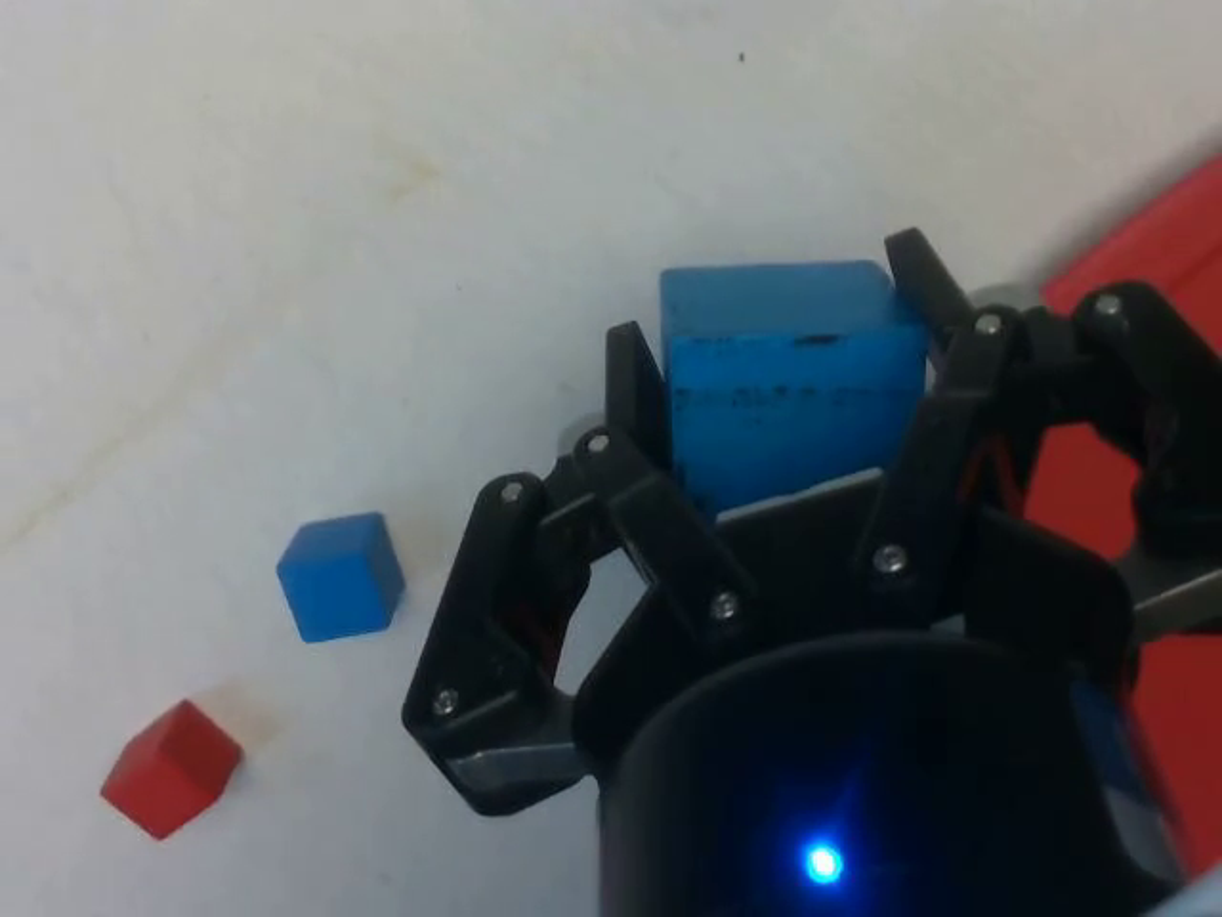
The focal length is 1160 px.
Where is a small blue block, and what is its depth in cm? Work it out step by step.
Pixel: (340, 577)
Edge pixels: (329, 521), (352, 635)
Apparent size = √((352 - 329)² + (635 - 521)²) = 116 px
Real size ≈ 3.9 cm
Distance from the camera = focal length · real size / apparent size = 1160 · 3.9 / 116 = 39.0 cm
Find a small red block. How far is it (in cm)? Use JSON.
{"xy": [172, 772], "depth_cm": 39.1}
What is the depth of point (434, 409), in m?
0.368
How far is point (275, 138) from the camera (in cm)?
33.6
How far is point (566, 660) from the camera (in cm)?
40.5
